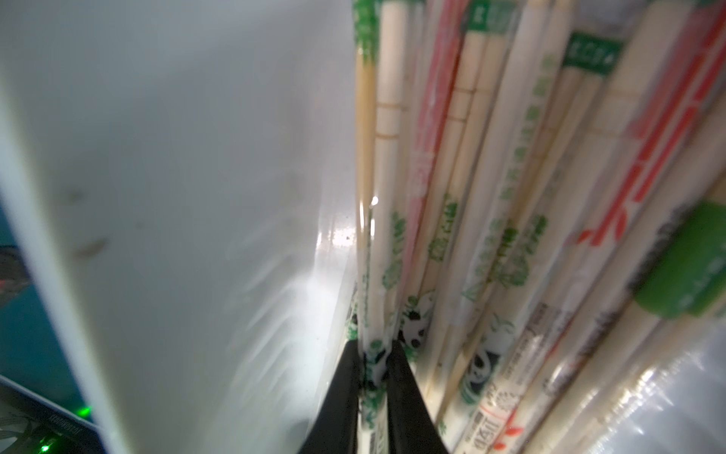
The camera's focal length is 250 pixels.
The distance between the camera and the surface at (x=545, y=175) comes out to 6.7 cm.
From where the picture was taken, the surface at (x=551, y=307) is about 7.5 cm away.
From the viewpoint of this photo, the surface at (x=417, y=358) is 8.9 cm away.
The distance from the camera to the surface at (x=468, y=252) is 7.5 cm.
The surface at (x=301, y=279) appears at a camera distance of 10.7 cm.
